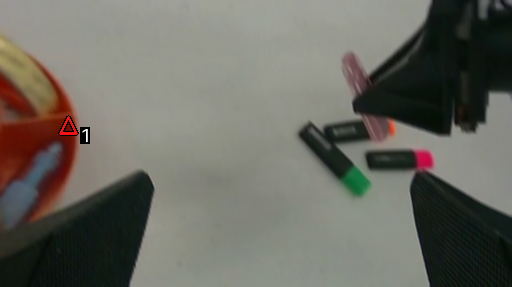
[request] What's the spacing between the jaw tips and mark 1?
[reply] 211 millimeters
